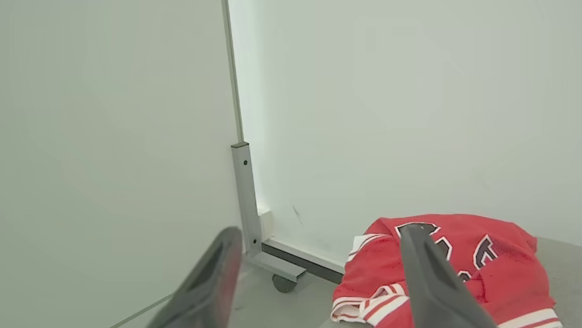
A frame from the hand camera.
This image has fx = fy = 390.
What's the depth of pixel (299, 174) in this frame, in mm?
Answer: 981 mm.
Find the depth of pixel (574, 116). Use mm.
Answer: 585 mm.
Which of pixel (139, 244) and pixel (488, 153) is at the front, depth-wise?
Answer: Pixel (488, 153).
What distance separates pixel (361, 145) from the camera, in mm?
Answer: 848 mm.
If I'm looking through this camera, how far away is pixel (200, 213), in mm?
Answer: 903 mm.
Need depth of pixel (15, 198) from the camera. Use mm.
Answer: 624 mm.
